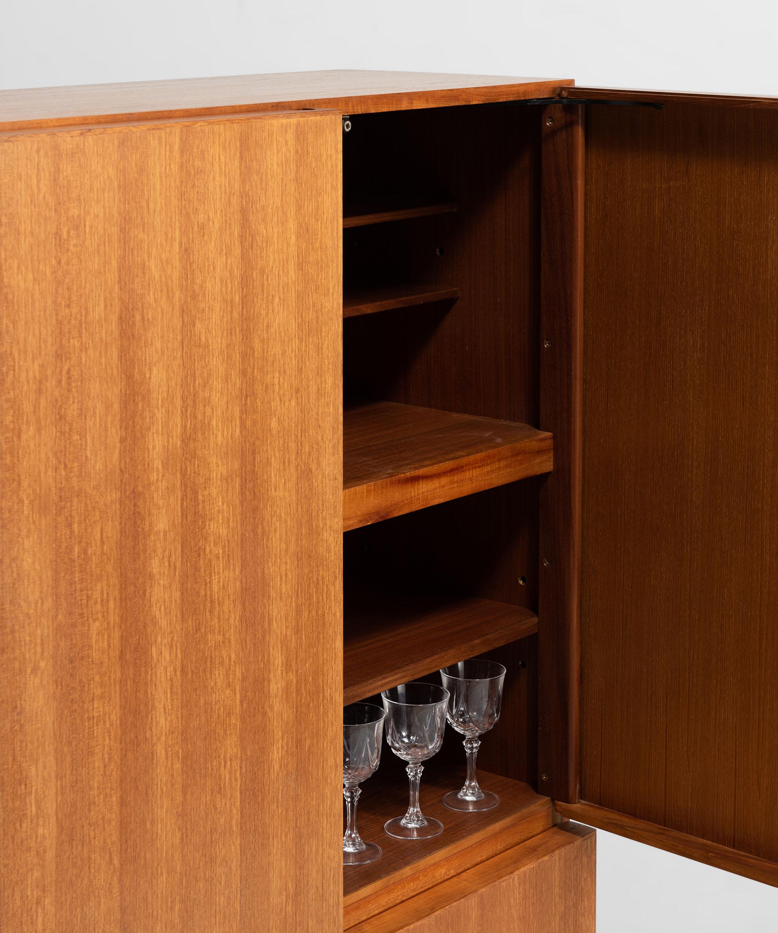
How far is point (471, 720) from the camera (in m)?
3.06
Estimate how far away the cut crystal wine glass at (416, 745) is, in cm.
298.6
